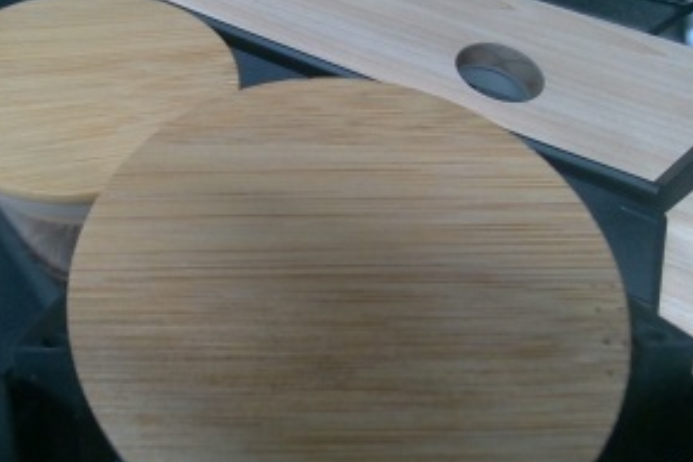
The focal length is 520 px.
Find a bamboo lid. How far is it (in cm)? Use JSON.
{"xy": [346, 301], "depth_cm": 5.6}
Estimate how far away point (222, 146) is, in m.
0.067
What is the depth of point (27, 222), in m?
0.112
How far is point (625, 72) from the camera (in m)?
0.299
